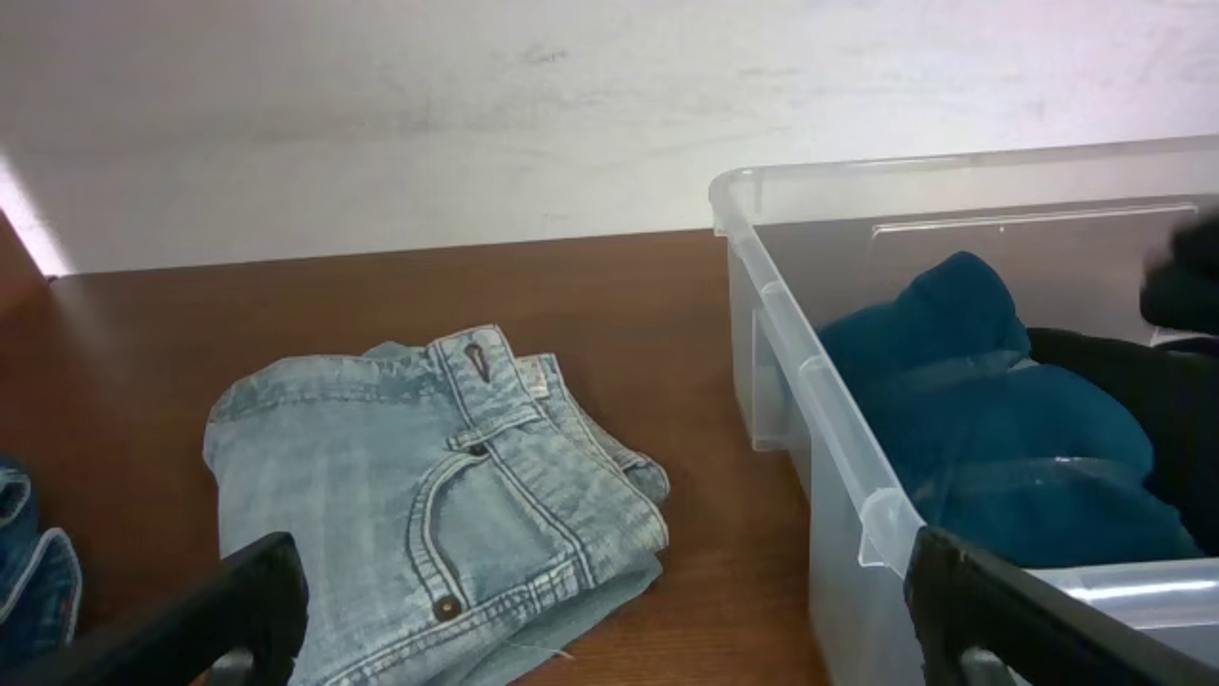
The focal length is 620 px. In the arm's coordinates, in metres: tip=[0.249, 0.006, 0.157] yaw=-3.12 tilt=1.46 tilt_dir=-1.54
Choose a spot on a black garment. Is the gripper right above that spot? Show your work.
Black garment: pixel (1162, 382)
Going straight down, the gripper lands: below the image
Error right in the image ≈ 0.255 m
Error up in the image ≈ 0.173 m
Image right, in the arm's axes = (cos(yaw), sin(yaw)) = (cos(-3.12), sin(-3.12)) = (-1.000, -0.022)
Image up, in the arm's axes = (-sin(yaw), cos(yaw)) = (0.022, -1.000)
Move = error right × image right + error up × image up = 0.255 × (-1.000, -0.022) + 0.173 × (0.022, -1.000) = (-0.251, -0.179) m
Goal = tip + move = (0.249, 0.006) + (-0.251, -0.179) = (-0.002, -0.173) m
Distance to move = √((-0.251)² + (-0.179)²) = 0.308 m
Lined up (within 0.02 m)? 0.308 ≥ 0.02, so no
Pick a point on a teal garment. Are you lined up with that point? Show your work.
Teal garment: pixel (1018, 450)
Going straight down, the gripper lands: below the image
Error right in the image ≈ 0.161 m
Error up in the image ≈ 0.126 m
Image right, in the arm's axes = (cos(yaw), sin(yaw)) = (cos(-3.12), sin(-3.12)) = (-1.000, -0.022)
Image up, in the arm's axes = (-sin(yaw), cos(yaw)) = (0.022, -1.000)
Move = error right × image right + error up × image up = 0.161 × (-1.000, -0.022) + 0.126 × (0.022, -1.000) = (-0.158, -0.130) m
Goal = tip + move = (0.249, 0.006) + (-0.158, -0.130) = (0.091, -0.124) m
Distance to move = √((-0.158)² + (-0.130)²) = 0.205 m
Lined up (within 0.02 m)? 0.205 ≥ 0.02, so no
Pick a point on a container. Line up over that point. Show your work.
Container: pixel (1063, 212)
Going straight down, the gripper lands: below the image
Error right in the image ≈ 0.260 m
Error up in the image ≈ 0.280 m
Image right, in the arm's axes = (cos(yaw), sin(yaw)) = (cos(-3.12), sin(-3.12)) = (-1.000, -0.022)
Image up, in the arm's axes = (-sin(yaw), cos(yaw)) = (0.022, -1.000)
Move = error right × image right + error up × image up = 0.260 × (-1.000, -0.022) + 0.280 × (0.022, -1.000) = (-0.254, -0.286) m
Goal = tip + move = (0.249, 0.006) + (-0.254, -0.286) = (-0.005, -0.280) m
Distance to move = √((-0.254)² + (-0.286)²) = 0.383 m
Lined up to begin with (within 0.02 m)? 0.383 ≥ 0.02, so no
